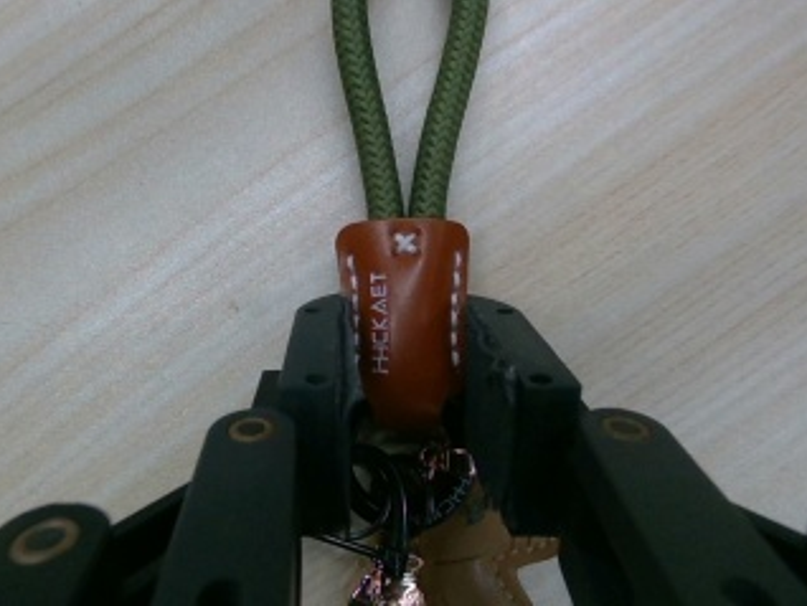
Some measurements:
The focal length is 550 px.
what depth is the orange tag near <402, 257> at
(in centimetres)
8.7 cm
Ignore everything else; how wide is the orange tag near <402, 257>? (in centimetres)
1.8 cm
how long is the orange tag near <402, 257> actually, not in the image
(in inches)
1.3 in
